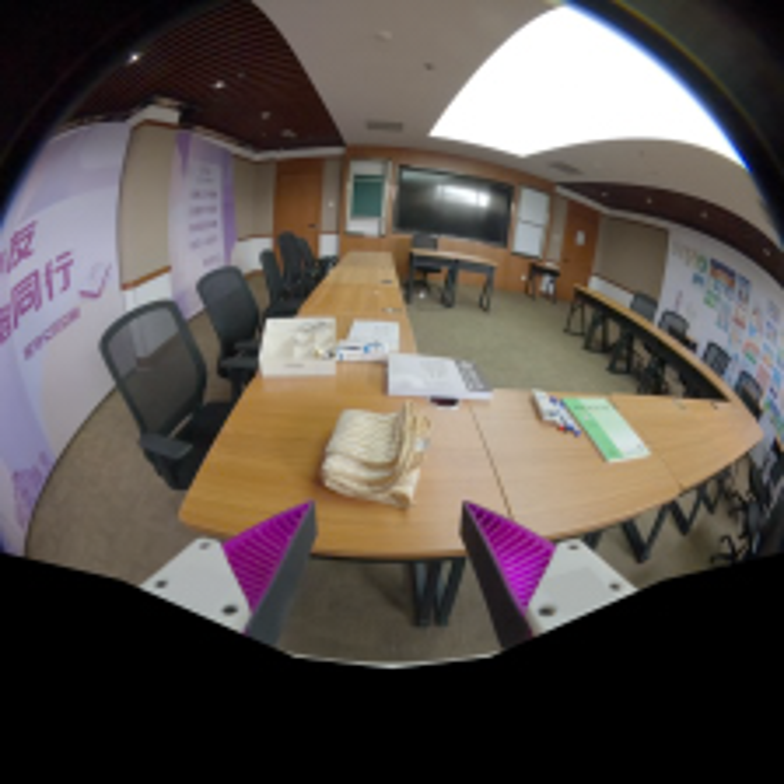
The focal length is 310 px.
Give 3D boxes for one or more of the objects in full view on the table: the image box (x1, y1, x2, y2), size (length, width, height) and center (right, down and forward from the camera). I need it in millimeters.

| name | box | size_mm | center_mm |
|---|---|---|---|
| beige folded cloth | [322, 402, 430, 508] | [169, 165, 93] | [-29, 106, 543] |

